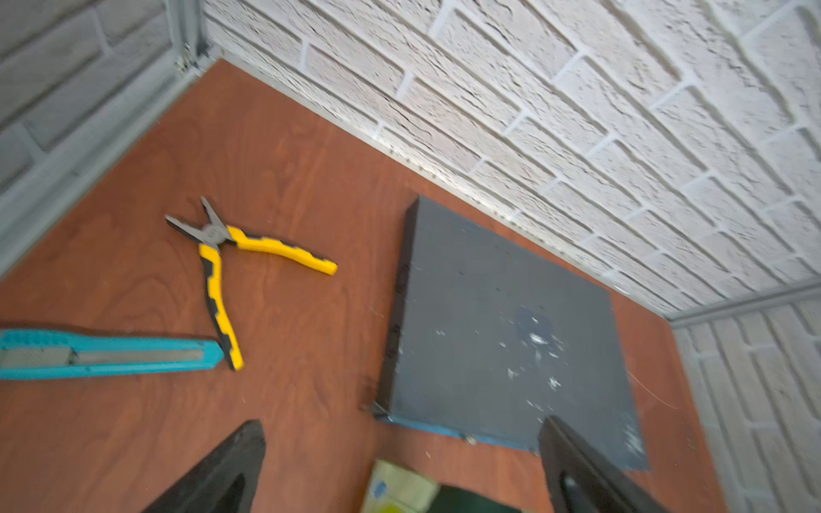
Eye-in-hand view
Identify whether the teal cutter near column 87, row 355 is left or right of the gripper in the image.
left
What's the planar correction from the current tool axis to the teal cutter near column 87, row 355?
left: 0.257 m, then down: 0.078 m
